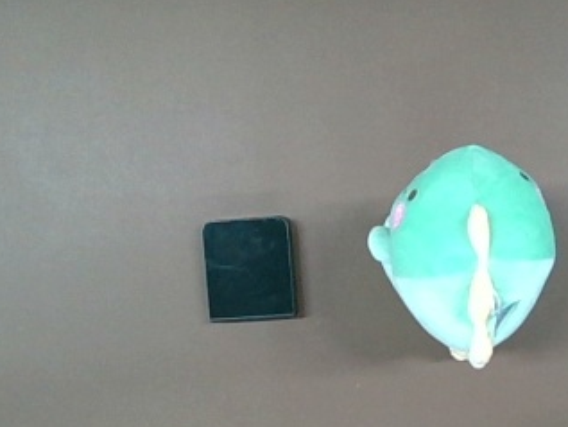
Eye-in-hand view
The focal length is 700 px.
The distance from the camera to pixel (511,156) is 55.7 cm.
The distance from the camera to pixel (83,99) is 62.5 cm.
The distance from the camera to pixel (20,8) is 63.5 cm.
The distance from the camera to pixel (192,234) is 60.7 cm.
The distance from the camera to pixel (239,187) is 60.0 cm.
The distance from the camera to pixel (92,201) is 62.3 cm.
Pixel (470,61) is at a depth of 56.4 cm.
